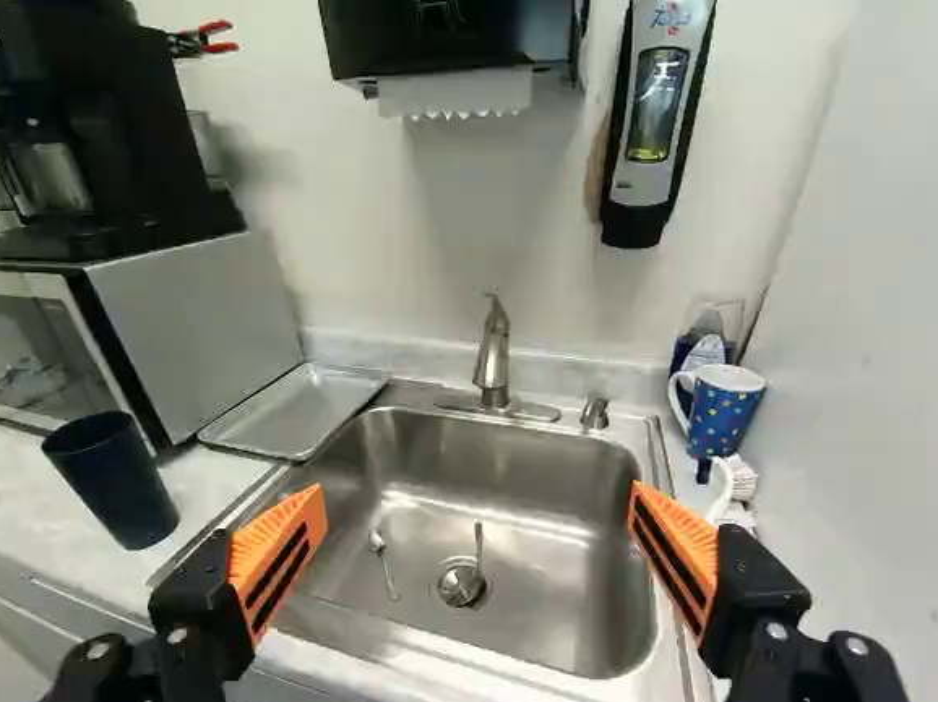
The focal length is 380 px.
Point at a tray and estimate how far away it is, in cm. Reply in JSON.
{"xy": [284, 422], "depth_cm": 72.4}
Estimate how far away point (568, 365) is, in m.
0.755
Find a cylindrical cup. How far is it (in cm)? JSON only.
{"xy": [99, 454], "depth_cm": 41.4}
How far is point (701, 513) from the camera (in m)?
0.518
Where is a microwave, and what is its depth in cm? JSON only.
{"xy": [169, 336], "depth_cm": 59.4}
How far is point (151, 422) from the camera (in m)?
0.580
